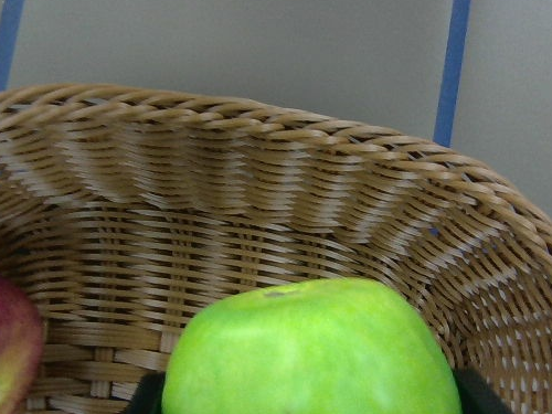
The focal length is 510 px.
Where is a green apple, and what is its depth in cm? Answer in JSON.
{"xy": [312, 374], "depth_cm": 12.2}
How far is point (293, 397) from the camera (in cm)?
12.0
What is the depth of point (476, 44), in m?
0.284
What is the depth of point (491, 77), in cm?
28.4
